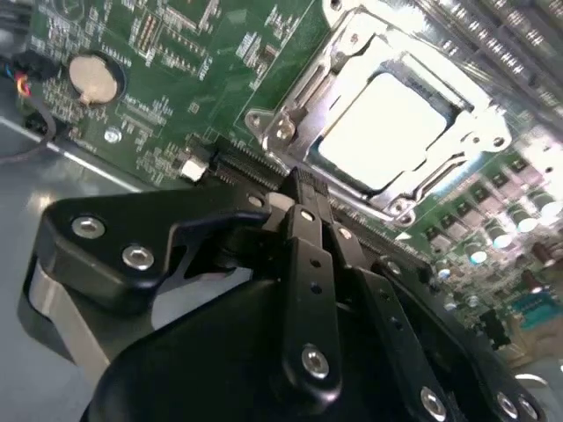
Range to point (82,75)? 147 millimetres.
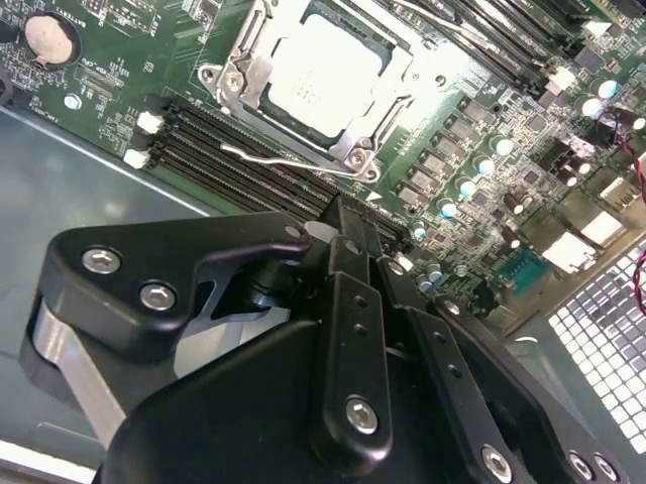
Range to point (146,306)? 68 millimetres.
